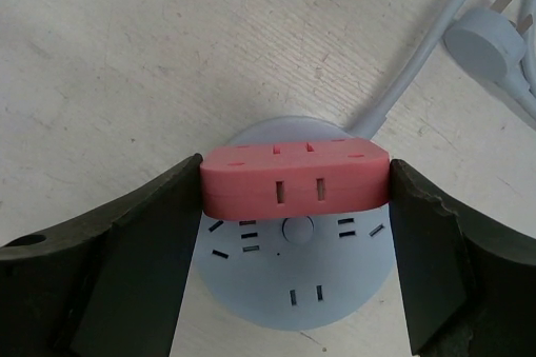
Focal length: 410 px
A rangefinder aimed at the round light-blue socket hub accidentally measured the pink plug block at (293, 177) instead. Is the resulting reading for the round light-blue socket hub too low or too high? Too low.
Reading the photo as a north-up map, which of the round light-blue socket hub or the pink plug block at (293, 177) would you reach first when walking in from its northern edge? The pink plug block.
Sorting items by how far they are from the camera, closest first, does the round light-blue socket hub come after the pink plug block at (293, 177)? Yes.
